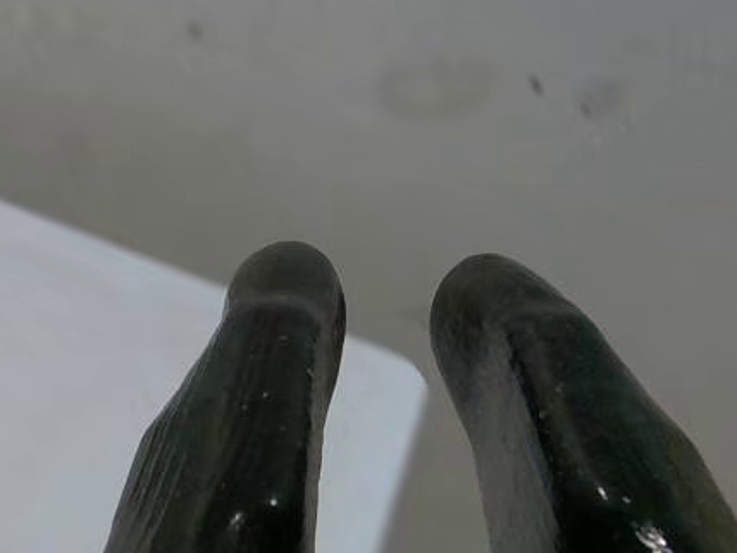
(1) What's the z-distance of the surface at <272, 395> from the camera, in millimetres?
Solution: 65 millimetres
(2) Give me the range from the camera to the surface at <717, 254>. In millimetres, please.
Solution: 447 millimetres
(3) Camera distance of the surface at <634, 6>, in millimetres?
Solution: 401 millimetres
